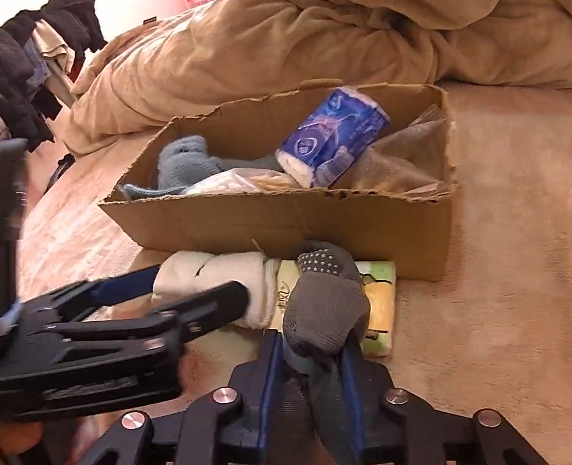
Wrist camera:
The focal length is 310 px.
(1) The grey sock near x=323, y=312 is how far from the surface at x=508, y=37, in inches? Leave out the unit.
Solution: 15.8
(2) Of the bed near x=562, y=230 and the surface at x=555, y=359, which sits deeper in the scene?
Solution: bed near x=562, y=230
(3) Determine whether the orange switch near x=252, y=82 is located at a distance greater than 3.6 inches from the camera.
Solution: no orange switch visible
